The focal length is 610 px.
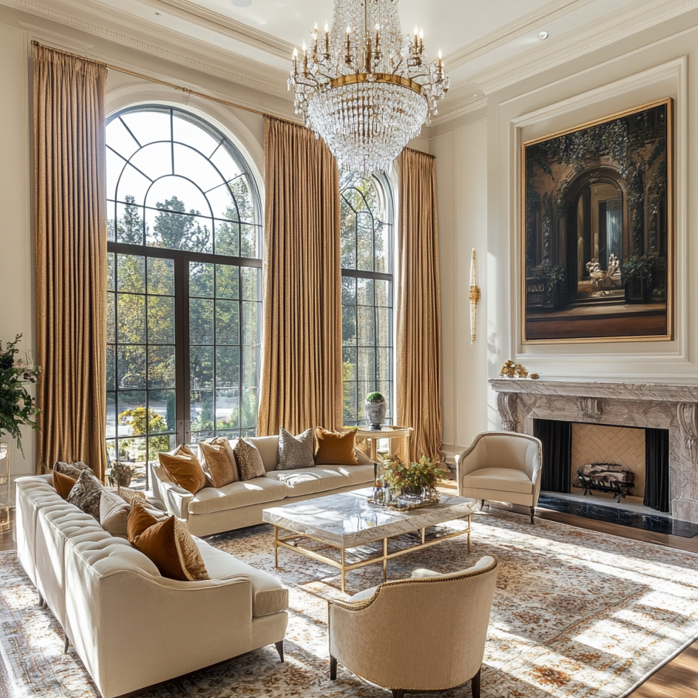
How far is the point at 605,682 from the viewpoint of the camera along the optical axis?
119 inches

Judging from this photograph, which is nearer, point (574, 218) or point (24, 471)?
point (24, 471)

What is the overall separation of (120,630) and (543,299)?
5888 mm

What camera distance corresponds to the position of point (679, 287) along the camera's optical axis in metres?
6.01

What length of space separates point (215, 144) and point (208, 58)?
0.93 meters

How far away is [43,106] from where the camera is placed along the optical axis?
5.66m

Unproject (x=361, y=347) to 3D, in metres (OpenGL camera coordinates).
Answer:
(0.18, 0.02, -8.56)

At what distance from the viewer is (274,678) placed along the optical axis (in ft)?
9.87

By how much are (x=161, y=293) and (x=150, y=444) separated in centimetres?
164

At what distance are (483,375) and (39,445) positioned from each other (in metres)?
5.39

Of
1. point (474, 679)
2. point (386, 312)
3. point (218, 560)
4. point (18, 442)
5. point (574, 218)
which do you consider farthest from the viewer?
point (386, 312)

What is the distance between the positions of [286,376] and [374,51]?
385 cm

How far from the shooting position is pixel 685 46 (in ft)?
19.7

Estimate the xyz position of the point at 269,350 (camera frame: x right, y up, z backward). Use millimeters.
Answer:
(-937, -22, -7218)

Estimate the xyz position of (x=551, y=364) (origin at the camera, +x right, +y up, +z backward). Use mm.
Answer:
(2317, -180, -7092)

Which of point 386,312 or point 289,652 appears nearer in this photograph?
point 289,652

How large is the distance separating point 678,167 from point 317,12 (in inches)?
153

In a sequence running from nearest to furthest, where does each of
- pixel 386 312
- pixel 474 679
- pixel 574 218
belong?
pixel 474 679, pixel 574 218, pixel 386 312

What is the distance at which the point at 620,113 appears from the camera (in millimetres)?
6490

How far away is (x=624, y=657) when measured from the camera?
3.27 meters

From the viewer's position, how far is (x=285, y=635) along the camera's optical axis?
3292 millimetres

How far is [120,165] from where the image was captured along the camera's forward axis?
253 inches
